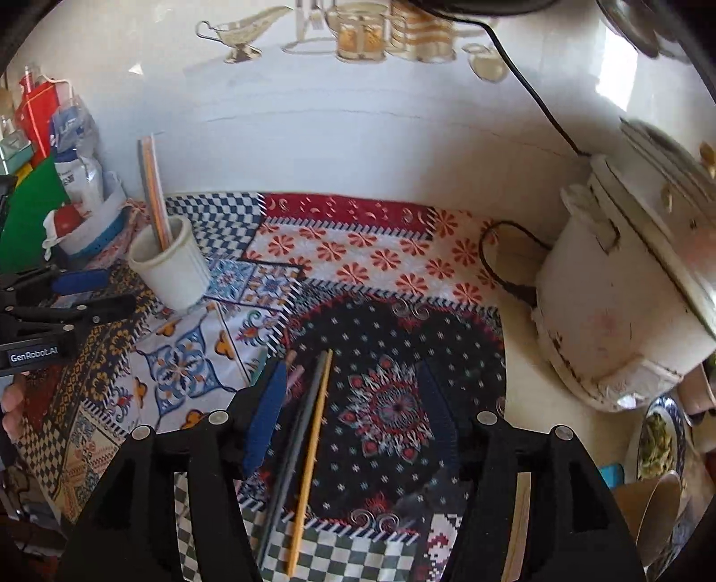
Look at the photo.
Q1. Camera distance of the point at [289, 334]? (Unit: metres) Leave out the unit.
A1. 0.296

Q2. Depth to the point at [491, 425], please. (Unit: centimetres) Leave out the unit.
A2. 7.2

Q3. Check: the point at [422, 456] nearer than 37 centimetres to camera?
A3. yep

